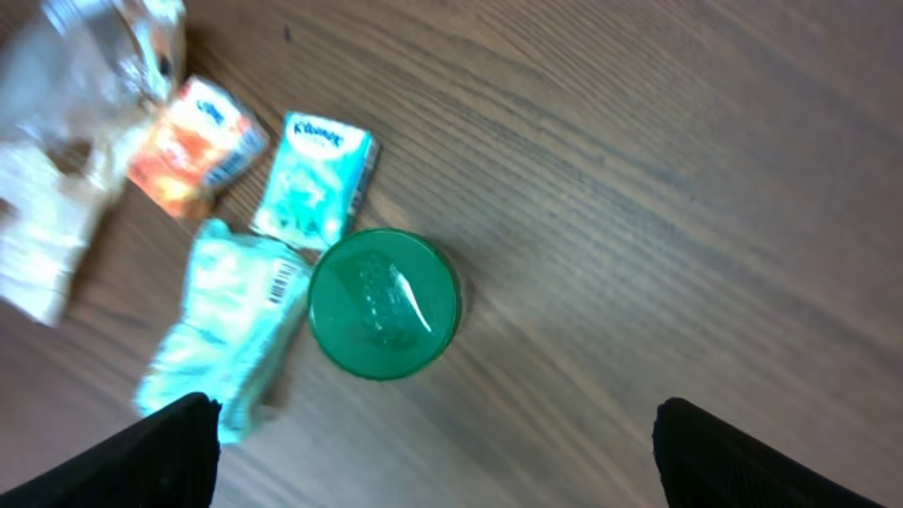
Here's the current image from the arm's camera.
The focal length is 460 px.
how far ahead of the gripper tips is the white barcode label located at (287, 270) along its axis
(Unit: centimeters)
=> Roughly 16.5 centimeters.
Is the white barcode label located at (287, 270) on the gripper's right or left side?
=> Left.
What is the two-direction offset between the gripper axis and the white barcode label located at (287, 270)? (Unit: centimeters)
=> 9.4 centimeters to the left / 4.9 centimeters down.
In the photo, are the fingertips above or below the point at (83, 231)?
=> Below.
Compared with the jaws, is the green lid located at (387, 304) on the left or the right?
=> Left.
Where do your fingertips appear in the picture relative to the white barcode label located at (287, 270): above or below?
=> Below.
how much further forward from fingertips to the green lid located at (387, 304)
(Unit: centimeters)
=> Roughly 9.5 centimeters.
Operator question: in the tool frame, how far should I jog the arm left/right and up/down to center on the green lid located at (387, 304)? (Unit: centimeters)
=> 2.6 centimeters to the left / 2.9 centimeters down.
